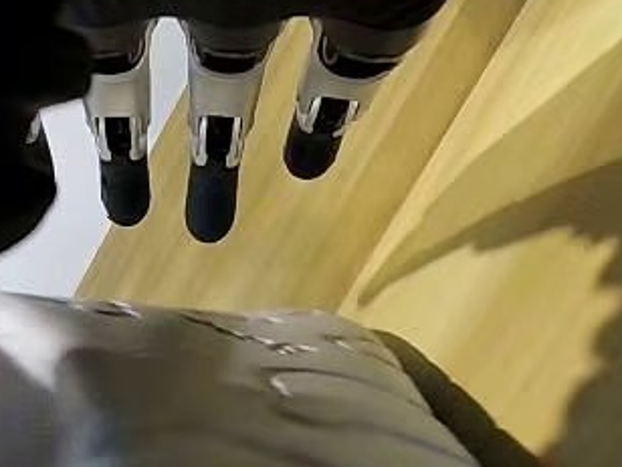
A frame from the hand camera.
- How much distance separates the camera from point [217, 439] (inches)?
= 3
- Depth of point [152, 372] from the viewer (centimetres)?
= 9
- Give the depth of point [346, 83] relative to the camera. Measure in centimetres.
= 12
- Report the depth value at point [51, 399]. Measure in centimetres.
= 8
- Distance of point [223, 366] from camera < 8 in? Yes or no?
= Yes
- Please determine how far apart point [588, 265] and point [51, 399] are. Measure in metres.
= 0.10
